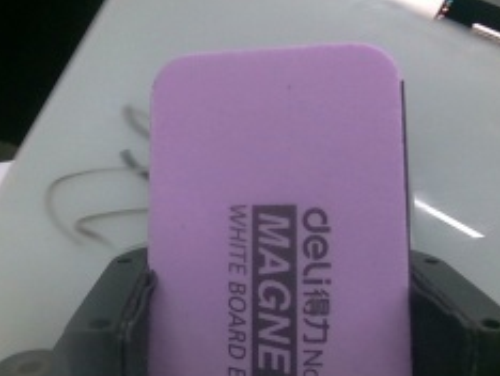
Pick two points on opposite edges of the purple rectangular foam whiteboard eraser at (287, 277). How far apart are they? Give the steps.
Physical size ~ 4.4 cm
Edge pixels: (159, 277), (407, 277)
Apparent size = 407 - 159 = 248 px
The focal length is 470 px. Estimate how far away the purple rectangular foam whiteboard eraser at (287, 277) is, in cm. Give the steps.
Depth = focal length * physical size / apparent size = 470 * 4.4 / 248 = 8.3 cm
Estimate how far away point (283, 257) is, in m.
0.082
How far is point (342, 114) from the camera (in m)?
0.083
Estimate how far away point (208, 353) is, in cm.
8.3
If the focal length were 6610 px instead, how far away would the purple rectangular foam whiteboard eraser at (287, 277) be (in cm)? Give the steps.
Depth = focal length * physical size / apparent size = 6610 * 4.4 / 248 = 117.3 cm
